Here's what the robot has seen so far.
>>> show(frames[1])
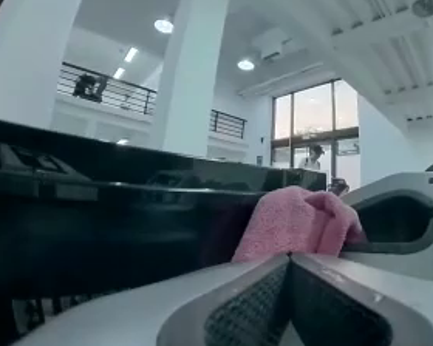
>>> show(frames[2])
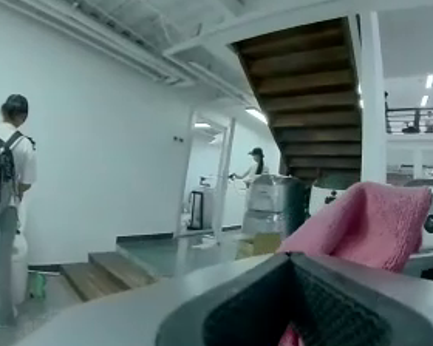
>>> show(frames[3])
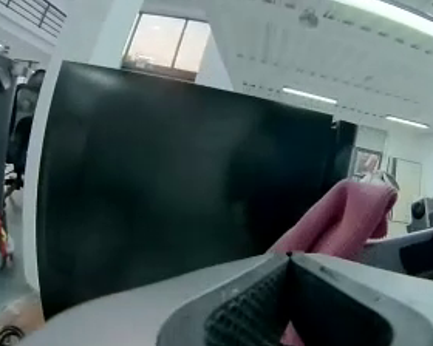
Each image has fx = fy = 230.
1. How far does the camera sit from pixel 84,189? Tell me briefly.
Pixel 84,189 appears at a camera distance of 0.30m.
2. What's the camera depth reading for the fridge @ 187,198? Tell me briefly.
In camera coordinates, the fridge @ 187,198 has a depth of 0.28m.
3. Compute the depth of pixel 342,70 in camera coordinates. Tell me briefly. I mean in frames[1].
From where the picture was taken, pixel 342,70 is about 2.36m away.
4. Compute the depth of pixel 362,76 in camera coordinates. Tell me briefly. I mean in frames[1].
Along the camera's viewing axis, pixel 362,76 is 2.53m out.
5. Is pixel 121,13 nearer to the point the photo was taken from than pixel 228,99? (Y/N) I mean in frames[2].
Y
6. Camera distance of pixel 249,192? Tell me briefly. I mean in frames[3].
Along the camera's viewing axis, pixel 249,192 is 0.27m out.
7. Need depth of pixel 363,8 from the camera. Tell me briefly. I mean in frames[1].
Pixel 363,8 has a depth from the camera of 1.58m.
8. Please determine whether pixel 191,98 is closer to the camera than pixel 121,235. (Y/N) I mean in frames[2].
N
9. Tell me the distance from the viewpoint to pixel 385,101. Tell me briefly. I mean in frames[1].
The camera sees pixel 385,101 at a depth of 3.14m.
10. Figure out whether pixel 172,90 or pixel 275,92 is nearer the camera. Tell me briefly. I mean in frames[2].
Out of pixel 275,92 and pixel 172,90, closest to the camera is pixel 275,92.
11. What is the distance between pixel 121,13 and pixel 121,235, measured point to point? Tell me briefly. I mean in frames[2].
A straight line from pixel 121,13 to pixel 121,235 would be 2.71m long.
